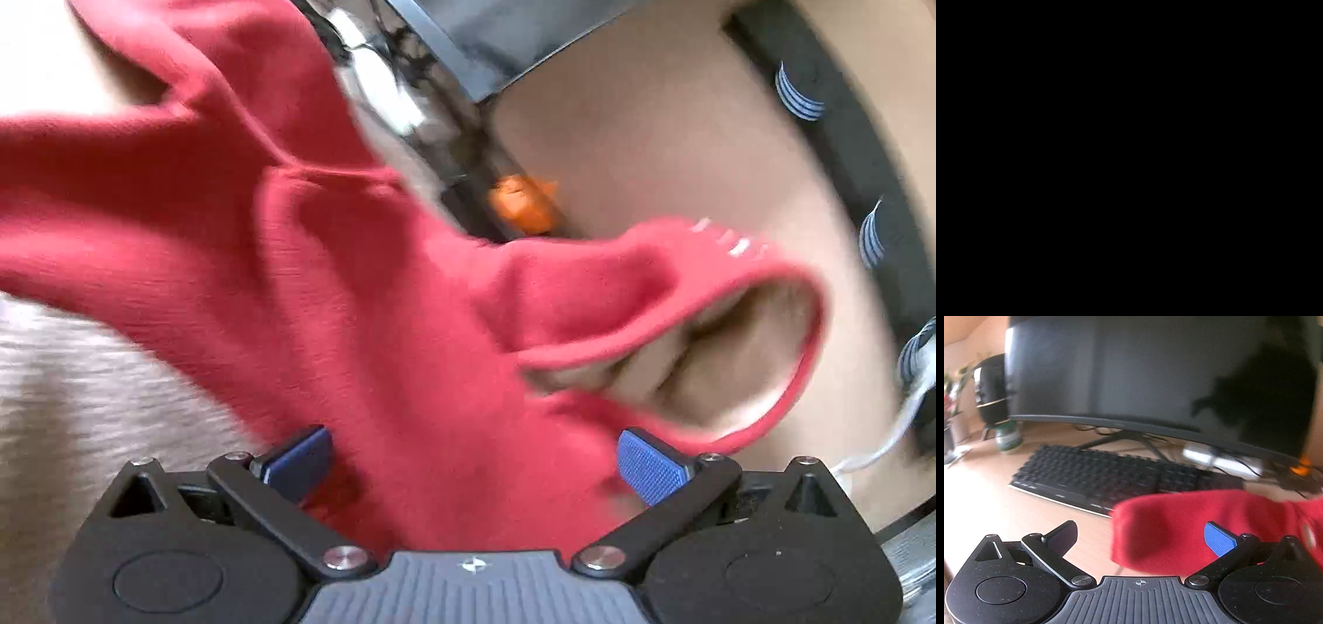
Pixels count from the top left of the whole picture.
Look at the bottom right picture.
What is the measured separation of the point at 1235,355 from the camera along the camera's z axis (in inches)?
8.83

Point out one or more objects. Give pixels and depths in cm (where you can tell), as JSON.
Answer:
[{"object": "green jar", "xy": [1007, 437], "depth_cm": 44.8}, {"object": "black speaker", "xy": [991, 386]}, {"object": "curved dark monitor", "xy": [1140, 365], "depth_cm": 28.9}, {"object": "black keyboard", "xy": [1092, 474], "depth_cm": 34.8}]

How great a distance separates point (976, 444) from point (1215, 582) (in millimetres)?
762

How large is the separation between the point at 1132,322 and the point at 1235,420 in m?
0.23

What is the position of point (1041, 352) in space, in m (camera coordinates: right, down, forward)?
(-0.194, -0.246, 0.334)

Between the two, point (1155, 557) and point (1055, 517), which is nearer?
point (1155, 557)

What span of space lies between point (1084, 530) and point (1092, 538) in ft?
0.07

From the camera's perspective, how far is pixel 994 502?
0.32 metres

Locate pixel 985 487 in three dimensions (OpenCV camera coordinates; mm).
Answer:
(-336, 38, 356)

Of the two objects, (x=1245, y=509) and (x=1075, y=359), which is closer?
(x=1245, y=509)

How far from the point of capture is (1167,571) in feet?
0.67

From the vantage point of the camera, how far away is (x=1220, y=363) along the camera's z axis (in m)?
0.24

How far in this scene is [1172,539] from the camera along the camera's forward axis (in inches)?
8.93

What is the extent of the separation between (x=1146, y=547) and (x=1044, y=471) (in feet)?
0.80

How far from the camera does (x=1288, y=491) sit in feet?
1.14

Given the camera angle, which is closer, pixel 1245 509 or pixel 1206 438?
pixel 1245 509

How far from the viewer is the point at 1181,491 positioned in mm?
309

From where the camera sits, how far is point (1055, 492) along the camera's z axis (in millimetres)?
317
